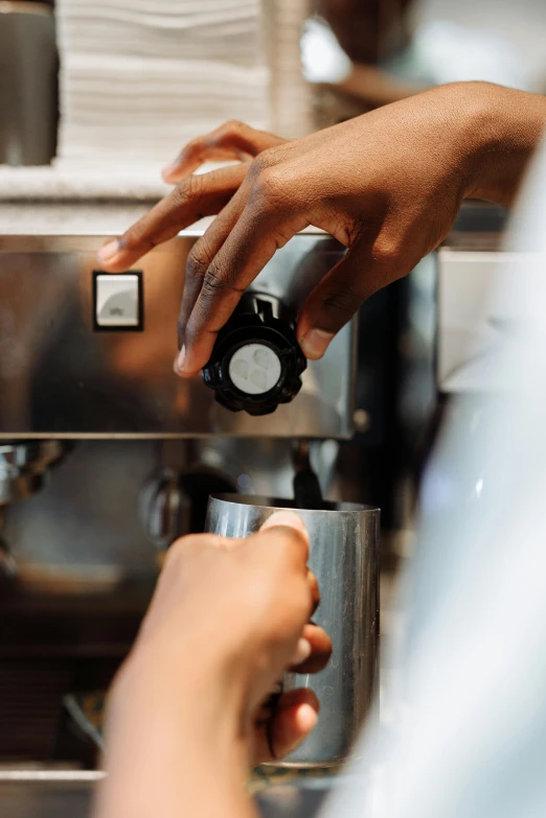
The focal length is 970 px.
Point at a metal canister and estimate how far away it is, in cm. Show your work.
Location: (334, 611)
Edges: (292, 500), (344, 760)
Apparent size = √((344 − 292)² + (760 − 500)²) = 265 px
True size ≈ 11.6 cm
Depth = focal length × true size / apparent size = 970 × 11.6 / 265 = 42.5 cm
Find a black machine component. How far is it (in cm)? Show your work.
Location: (256, 357)
Edges: (245, 411), (268, 295)
Apparent size = √((268 − 245)² + (411 − 295)²) = 118 px
True size ≈ 5.6 cm
Depth = focal length × true size / apparent size = 970 × 5.6 / 118 = 46.0 cm
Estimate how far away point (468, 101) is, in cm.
46.8
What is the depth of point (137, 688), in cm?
34.5
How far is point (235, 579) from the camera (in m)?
0.361
